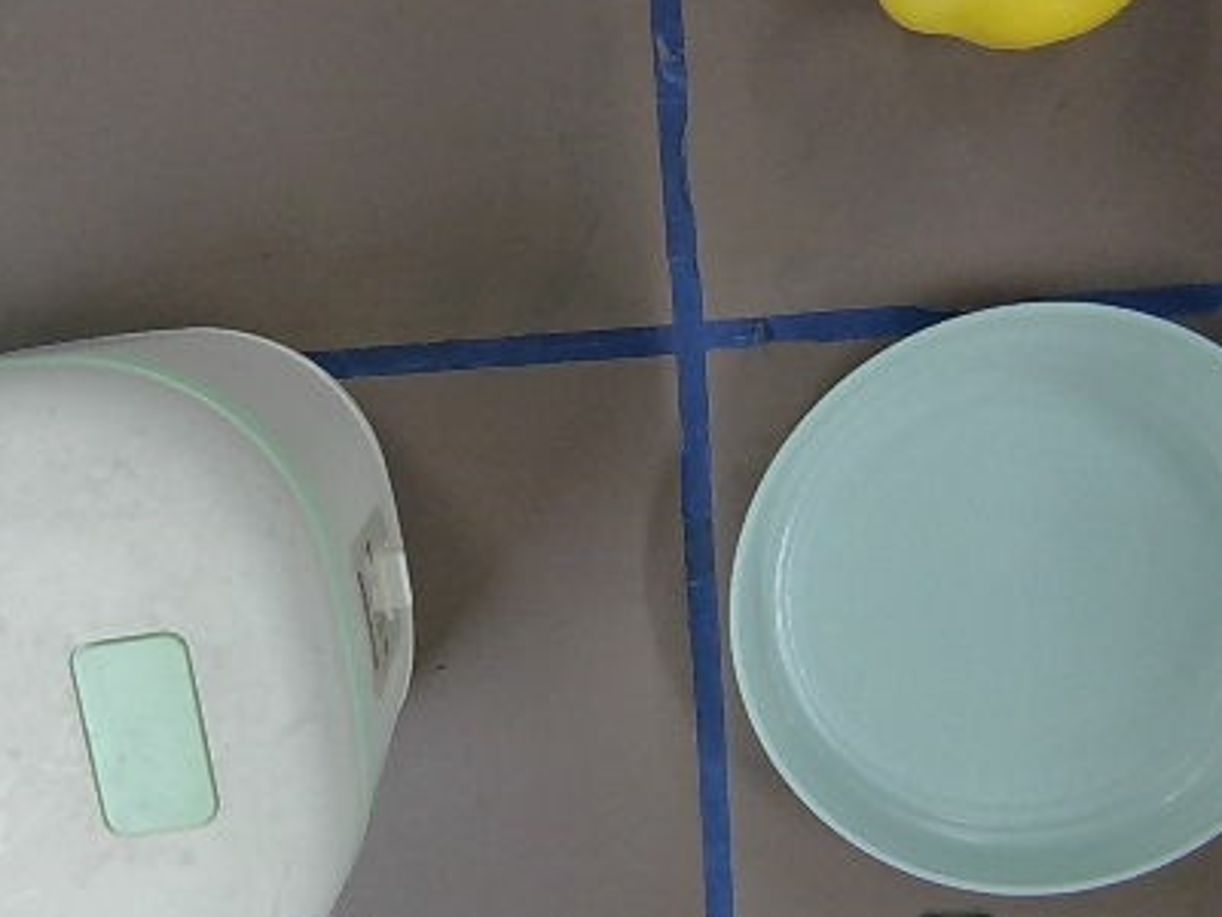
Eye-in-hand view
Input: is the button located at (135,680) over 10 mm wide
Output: Yes.
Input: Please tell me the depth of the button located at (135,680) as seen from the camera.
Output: 31 cm.
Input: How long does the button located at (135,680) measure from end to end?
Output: 4 cm.
